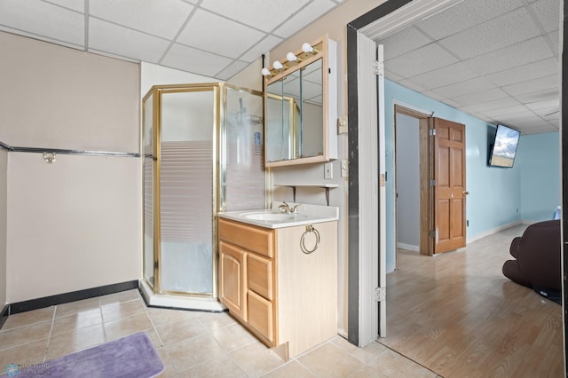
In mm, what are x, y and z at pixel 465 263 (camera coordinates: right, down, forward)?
(2405, 994, 3723)

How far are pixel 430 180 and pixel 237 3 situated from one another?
3.39 metres

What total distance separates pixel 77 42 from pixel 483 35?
3.48 metres

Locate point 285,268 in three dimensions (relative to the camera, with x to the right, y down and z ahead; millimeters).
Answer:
(8, 495, 1752)

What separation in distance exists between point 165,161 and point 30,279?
1543 millimetres

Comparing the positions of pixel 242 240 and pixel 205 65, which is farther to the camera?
pixel 205 65

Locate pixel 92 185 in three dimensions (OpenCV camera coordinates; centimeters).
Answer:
(-186, -3, 273)

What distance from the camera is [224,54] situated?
109 inches

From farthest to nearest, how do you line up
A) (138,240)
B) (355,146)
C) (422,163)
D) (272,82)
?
(422,163)
(138,240)
(272,82)
(355,146)

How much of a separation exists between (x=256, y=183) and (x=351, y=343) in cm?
153

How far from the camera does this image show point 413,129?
4.39m

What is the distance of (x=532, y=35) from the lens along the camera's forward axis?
91.4 inches

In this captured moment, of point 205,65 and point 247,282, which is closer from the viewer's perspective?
point 247,282

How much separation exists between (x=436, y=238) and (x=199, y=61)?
3.80m

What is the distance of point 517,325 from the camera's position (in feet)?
6.96

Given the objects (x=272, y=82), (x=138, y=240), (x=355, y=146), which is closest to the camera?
(x=355, y=146)

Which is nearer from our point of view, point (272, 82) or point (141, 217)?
point (272, 82)

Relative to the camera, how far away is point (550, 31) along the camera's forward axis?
2266 millimetres

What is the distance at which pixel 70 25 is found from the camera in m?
2.23

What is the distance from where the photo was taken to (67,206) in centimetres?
261

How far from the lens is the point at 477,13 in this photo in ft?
6.66

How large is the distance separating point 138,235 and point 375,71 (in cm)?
273

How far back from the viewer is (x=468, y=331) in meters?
2.04
